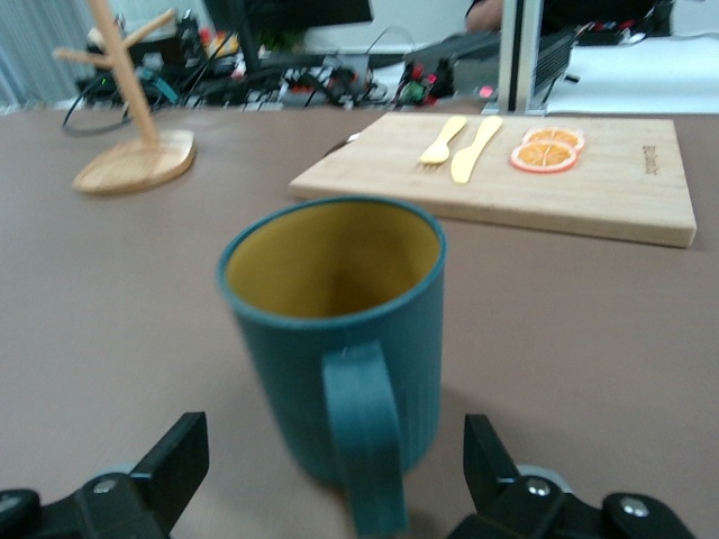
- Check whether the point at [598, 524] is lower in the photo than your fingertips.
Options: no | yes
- yes
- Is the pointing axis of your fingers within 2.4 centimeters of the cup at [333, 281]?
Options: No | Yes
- No
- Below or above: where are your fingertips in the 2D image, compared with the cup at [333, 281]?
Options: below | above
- below
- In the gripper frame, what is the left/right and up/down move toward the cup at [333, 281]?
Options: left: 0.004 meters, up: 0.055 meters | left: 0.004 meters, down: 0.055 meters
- left: 0.004 meters, up: 0.055 meters
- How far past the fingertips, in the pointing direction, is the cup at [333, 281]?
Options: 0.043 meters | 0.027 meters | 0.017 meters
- 0.043 meters
